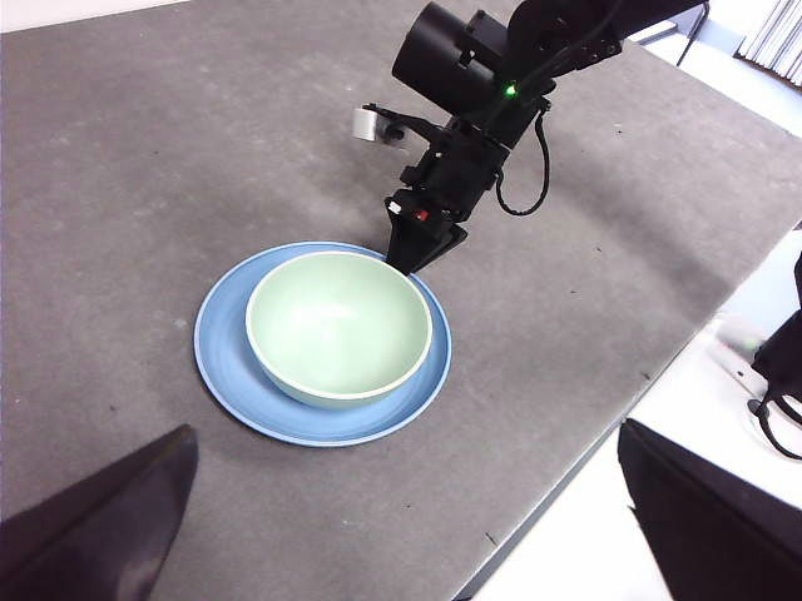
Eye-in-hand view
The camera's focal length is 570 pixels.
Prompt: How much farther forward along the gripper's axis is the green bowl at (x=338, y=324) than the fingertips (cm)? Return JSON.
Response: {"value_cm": 34}

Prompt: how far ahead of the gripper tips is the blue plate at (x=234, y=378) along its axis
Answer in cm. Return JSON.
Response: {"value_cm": 28}

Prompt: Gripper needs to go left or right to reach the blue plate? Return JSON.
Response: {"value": "left"}

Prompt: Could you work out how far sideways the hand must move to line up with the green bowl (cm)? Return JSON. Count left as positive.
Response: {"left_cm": 6}

